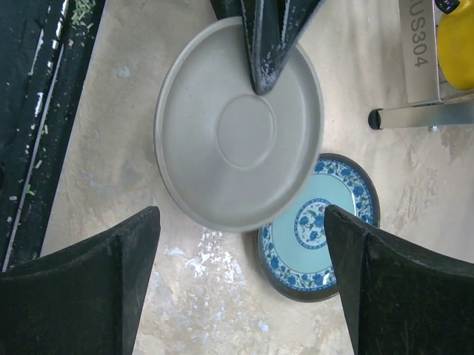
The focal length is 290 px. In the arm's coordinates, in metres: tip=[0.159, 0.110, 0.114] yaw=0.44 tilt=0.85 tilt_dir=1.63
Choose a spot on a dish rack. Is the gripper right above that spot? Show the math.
Dish rack: at (437, 103)
Where the gripper would land: (209, 196)
Error right in the image ≈ 0.206 m
Error up in the image ≈ 0.071 m
Image right, in the arm's axes = (cos(yaw), sin(yaw)) = (cos(0.44), sin(0.44)) = (0.905, 0.426)
Image up, in the arm's axes = (-sin(yaw), cos(yaw)) = (-0.426, 0.905)
Move = error right × image right + error up × image up = 0.206 × (0.905, 0.426) + 0.071 × (-0.426, 0.905) = (0.156, 0.152) m
New position = tip + move = (0.159, 0.110) + (0.156, 0.152) = (0.315, 0.262) m
Length of the move = √(0.156² + 0.152²) = 0.218 m
Lined up (within 0.02 m)? 0.218 ≥ 0.02, so no
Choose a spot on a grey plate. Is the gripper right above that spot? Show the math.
Grey plate: at (226, 140)
Where the gripper would land: (209, 196)
Error right in the image ≈ 0.013 m
Error up in the image ≈ 0.038 m
Image right, in the arm's axes = (cos(yaw), sin(yaw)) = (cos(0.44), sin(0.44)) = (0.905, 0.426)
Image up, in the arm's axes = (-sin(yaw), cos(yaw)) = (-0.426, 0.905)
Move = error right × image right + error up × image up = 0.013 × (0.905, 0.426) + 0.038 × (-0.426, 0.905) = (-0.004, 0.040) m
New position = tip + move = (0.159, 0.110) + (-0.004, 0.040) = (0.155, 0.150) m
Length of the move = √((-0.004)² + 0.040²) = 0.040 m
Lined up (within 0.02 m)? 0.040 ≥ 0.02, so no
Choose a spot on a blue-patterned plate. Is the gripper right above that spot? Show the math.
Blue-patterned plate: at (293, 253)
Where the gripper would land: (209, 196)
Error right in the image ≈ 0.101 m
Error up in the image ≈ -0.073 m
Image right, in the arm's axes = (cos(yaw), sin(yaw)) = (cos(0.44), sin(0.44)) = (0.905, 0.426)
Image up, in the arm's axes = (-sin(yaw), cos(yaw)) = (-0.426, 0.905)
Move = error right × image right + error up × image up = 0.101 × (0.905, 0.426) + (-0.073) × (-0.426, 0.905) = (0.123, -0.023) m
New position = tip + move = (0.159, 0.110) + (0.123, -0.023) = (0.282, 0.087) m
Length of the move = √(0.123² + (-0.023)²) = 0.125 m
Lined up (within 0.02 m)? 0.125 ≥ 0.02, so no
